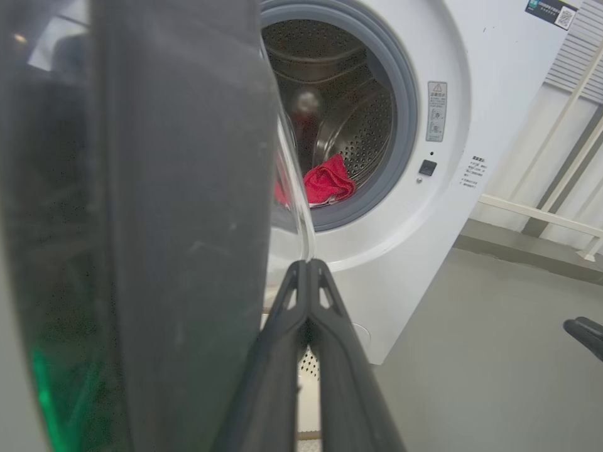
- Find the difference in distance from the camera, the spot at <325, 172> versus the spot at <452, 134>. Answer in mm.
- The spot at <325, 172> sits 113mm further back.
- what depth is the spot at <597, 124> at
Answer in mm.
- 1122mm.
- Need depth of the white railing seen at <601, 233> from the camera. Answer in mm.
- The camera is 1295mm from the white railing seen at <601, 233>.
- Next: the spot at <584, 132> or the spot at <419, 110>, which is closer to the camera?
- The spot at <419, 110> is the nearer one.
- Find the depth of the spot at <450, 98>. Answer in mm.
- It's about 413mm away.
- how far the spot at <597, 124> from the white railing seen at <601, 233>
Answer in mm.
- Somewhere around 492mm.
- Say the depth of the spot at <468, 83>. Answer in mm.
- Estimated at 391mm.
